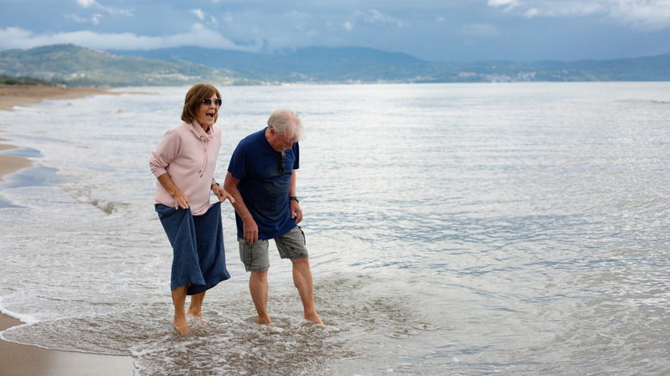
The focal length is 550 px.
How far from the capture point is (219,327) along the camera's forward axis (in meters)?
5.30

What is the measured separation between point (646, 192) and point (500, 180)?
3.22 meters

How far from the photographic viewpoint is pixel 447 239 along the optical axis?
8.59m

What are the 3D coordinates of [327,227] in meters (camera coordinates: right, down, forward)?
(-0.13, 0.67, 9.54)

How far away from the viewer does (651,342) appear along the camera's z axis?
4.93 m

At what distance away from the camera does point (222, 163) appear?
58.4 feet

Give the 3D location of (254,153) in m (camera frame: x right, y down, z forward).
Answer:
(-0.68, -0.29, 4.67)

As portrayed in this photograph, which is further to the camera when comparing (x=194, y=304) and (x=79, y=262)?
(x=79, y=262)

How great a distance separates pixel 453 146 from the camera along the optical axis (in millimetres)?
22203

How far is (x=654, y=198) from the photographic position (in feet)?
37.0

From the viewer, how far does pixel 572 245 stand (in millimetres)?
8102

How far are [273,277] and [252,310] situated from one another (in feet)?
3.93

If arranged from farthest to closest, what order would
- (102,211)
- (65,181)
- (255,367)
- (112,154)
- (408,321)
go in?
(112,154), (65,181), (102,211), (408,321), (255,367)

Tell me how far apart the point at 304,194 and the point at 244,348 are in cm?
795

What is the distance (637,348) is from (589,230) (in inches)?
172

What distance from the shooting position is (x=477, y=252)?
7.91 meters

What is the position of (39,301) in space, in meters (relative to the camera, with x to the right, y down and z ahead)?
(-3.08, 1.19, 5.77)

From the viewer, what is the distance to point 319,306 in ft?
19.6

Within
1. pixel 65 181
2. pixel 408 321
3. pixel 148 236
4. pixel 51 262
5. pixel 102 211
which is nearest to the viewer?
pixel 408 321

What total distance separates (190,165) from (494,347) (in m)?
3.08

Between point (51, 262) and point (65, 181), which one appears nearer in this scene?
point (51, 262)

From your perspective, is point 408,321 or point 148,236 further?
point 148,236

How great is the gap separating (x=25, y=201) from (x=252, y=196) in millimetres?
8332
